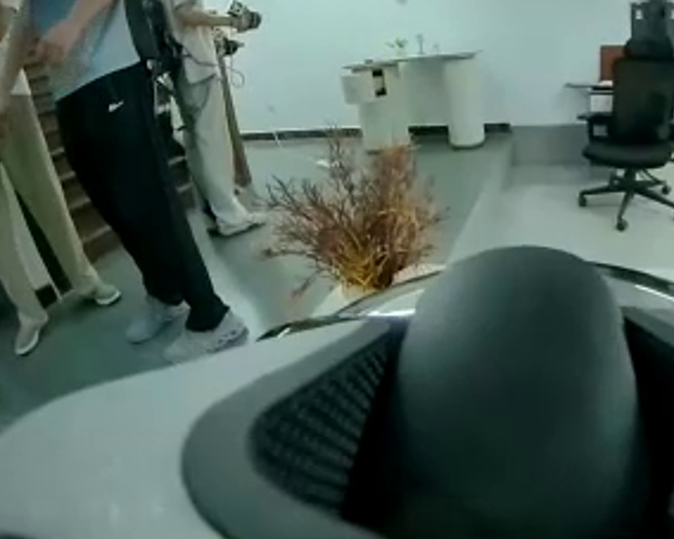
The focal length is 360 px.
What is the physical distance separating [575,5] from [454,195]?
1852mm

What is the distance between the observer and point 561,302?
0.088m

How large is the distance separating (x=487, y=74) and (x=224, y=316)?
2.543 meters

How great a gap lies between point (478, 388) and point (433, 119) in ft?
10.522

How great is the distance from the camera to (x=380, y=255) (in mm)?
434

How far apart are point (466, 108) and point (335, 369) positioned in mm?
2750

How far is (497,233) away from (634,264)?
2.702 ft

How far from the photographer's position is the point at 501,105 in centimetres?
254.1

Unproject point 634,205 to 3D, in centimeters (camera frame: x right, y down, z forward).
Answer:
(180.8, -29.1, 169.9)

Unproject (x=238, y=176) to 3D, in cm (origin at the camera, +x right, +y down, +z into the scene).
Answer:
(-73.7, -63.3, 272.3)

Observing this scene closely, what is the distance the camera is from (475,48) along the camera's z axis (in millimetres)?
2377

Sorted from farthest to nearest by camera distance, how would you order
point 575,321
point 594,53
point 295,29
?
point 295,29 → point 594,53 → point 575,321

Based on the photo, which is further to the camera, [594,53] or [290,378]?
[594,53]

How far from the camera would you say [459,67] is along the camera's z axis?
222.1cm

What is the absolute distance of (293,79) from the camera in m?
3.533

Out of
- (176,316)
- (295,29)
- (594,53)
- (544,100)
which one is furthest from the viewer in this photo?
(295,29)

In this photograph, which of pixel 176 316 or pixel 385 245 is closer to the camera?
pixel 385 245

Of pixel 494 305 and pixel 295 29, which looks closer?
pixel 494 305

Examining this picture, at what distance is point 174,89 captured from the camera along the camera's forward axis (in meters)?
1.779

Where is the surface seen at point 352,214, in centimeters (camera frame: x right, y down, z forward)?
(1.6, -6.2, 42.9)

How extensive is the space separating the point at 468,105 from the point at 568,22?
107.1cm

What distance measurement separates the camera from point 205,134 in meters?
1.848

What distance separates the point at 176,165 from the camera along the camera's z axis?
2.676 meters
